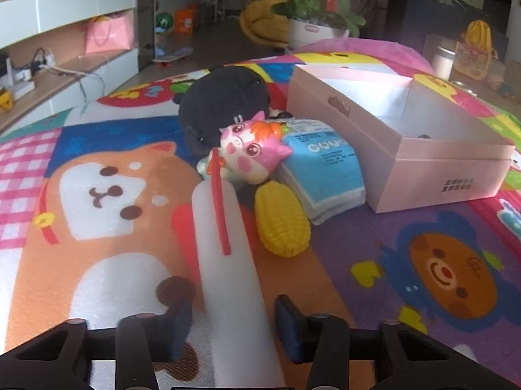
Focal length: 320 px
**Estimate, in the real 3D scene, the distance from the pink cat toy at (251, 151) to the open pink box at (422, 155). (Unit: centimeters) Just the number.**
13.2

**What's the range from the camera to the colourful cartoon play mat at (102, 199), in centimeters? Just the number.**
23.7

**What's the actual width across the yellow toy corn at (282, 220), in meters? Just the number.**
0.032

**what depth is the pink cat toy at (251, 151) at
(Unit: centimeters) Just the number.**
21.5

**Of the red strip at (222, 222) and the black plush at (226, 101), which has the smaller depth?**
red strip

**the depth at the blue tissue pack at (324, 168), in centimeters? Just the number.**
21.2

